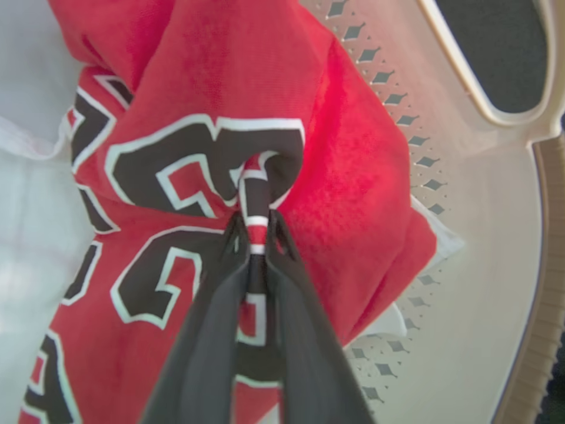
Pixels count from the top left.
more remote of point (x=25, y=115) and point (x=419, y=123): point (x=419, y=123)
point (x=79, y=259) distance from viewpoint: 5 inches
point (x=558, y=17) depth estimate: 4 inches
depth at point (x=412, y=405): 5 inches
